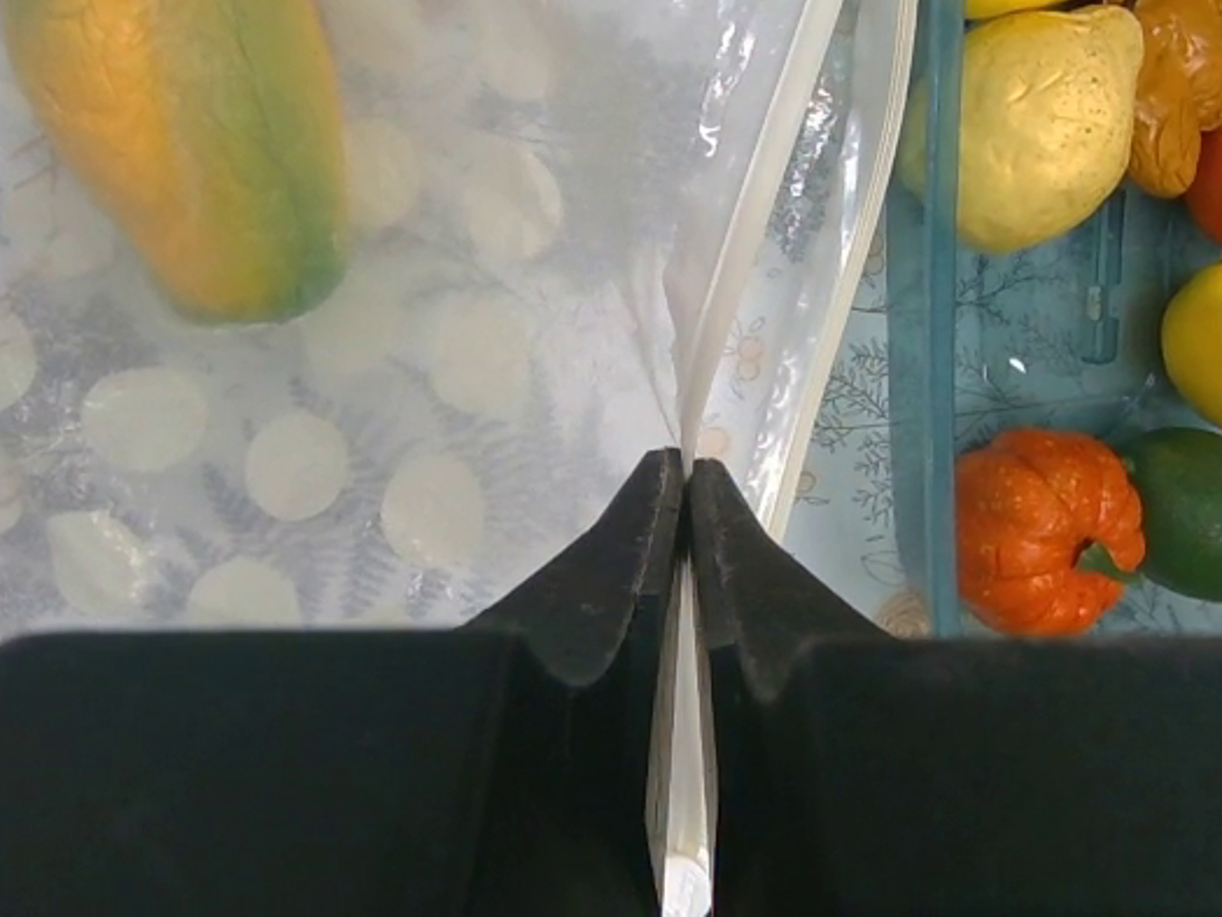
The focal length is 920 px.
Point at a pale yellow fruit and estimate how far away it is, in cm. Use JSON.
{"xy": [1050, 75], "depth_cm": 27.6}
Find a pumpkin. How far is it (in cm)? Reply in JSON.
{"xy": [1045, 498], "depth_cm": 32.6}
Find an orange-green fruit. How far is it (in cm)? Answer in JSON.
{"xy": [159, 17], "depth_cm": 17.7}
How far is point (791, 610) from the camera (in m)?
0.084
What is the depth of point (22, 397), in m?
0.256
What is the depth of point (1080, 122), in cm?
27.7
